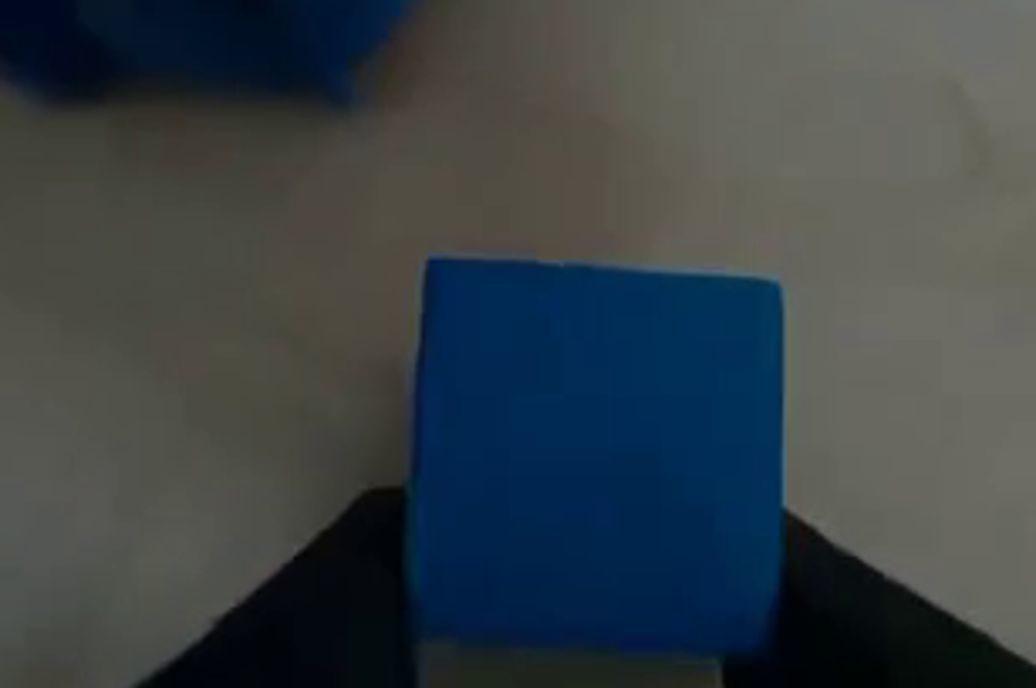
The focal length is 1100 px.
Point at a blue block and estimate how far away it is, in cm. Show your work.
Location: (602, 372)
Edge pixels: (588, 645), (608, 271)
Apparent span = √((608 - 588)² + (645 - 271)²) = 375 px
Actual span ≈ 2.9 cm
Distance = focal length · actual span / apparent span = 1100 · 2.9 / 375 = 8.5 cm
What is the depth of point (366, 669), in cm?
7.7
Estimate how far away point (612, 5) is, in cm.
12.1
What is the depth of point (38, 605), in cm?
10.9
